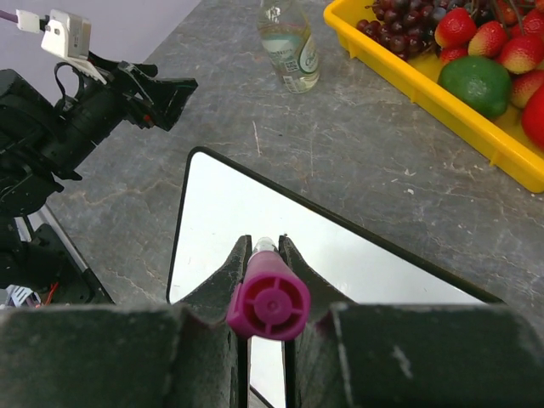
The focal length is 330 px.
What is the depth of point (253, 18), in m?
0.623
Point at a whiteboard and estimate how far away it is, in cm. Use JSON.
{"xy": [227, 204], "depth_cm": 31.1}
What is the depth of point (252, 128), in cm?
50.7
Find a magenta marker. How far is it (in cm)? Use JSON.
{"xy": [269, 308], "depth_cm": 6.8}
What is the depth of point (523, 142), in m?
0.357
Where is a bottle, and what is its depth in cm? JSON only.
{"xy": [282, 25], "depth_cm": 40.9}
